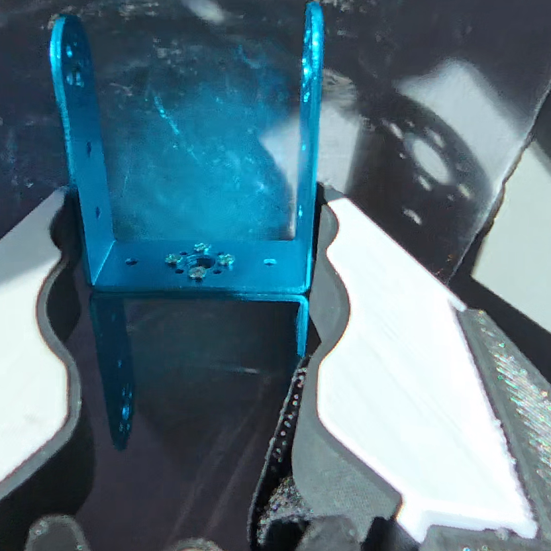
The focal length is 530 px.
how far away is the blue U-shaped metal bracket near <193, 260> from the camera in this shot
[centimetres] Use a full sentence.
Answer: The blue U-shaped metal bracket near <193, 260> appears at a camera distance of 13.9cm.
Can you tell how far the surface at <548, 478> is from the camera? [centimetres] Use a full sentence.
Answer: From where the picture was taken, the surface at <548, 478> is about 7.3cm away.
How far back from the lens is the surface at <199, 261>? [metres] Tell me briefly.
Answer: The surface at <199, 261> appears at a camera distance of 0.139m.
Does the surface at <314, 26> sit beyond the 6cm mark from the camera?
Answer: Yes
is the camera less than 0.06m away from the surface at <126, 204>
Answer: No
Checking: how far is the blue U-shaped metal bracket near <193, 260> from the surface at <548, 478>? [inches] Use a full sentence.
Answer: The distance separating the blue U-shaped metal bracket near <193, 260> and the surface at <548, 478> is roughly 3.6in.
